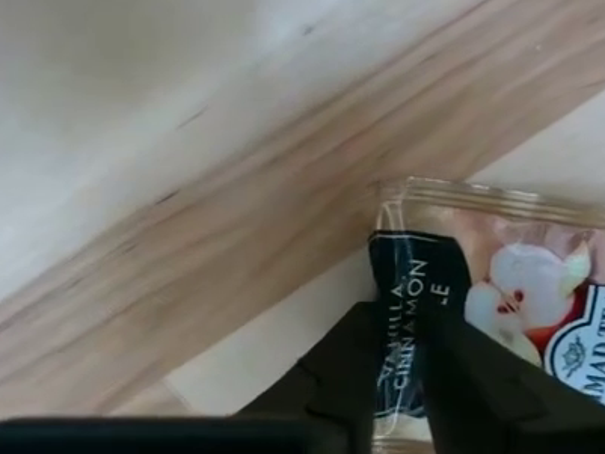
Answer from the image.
What distance is the pale beige tea sachet near 557,303 from the camera at? about 3.5 inches
So how far away from us is the spot at 65,192 in this picture? about 3.8 inches
What's the camera depth reading for the spot at 216,329? about 4.0 inches
Depth reading at the spot at 77,273? about 3.9 inches
How far into the scene is the spot at 448,151, counting from the camera? about 3.5 inches
